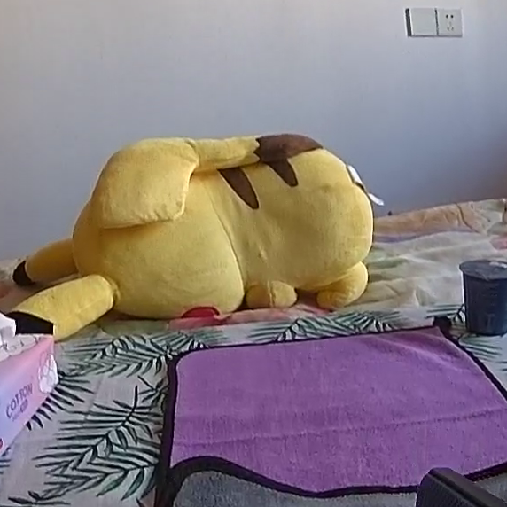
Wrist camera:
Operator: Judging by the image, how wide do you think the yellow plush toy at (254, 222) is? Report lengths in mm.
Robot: 200 mm
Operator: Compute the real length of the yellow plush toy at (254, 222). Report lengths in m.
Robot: 0.42 m, roughly.
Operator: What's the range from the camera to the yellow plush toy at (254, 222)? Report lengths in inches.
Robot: Depth: 30 in.
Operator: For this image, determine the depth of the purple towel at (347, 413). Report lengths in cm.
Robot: The camera is 48 cm from the purple towel at (347, 413).
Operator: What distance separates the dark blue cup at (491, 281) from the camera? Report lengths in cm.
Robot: I'd estimate 58 cm.
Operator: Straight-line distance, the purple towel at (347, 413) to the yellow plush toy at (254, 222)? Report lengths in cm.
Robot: About 34 cm.
